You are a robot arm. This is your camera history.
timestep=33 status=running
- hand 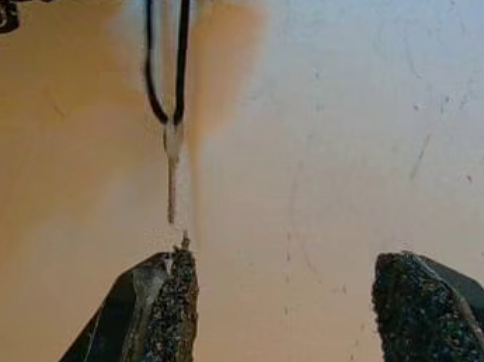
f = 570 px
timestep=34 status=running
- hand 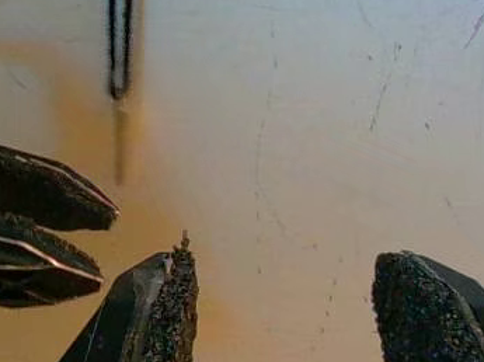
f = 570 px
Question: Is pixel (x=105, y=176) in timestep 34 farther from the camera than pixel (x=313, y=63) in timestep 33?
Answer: Yes.

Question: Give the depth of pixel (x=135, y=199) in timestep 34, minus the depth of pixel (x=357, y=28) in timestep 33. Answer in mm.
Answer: 56 mm.

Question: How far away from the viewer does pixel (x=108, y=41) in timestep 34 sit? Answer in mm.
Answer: 275 mm.

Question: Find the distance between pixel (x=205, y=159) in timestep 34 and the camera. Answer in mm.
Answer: 283 mm.

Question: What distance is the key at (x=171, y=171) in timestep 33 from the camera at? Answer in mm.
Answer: 285 mm.

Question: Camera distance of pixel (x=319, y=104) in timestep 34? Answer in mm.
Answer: 262 mm.

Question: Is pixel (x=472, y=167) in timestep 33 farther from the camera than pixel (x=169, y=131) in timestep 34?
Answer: No.

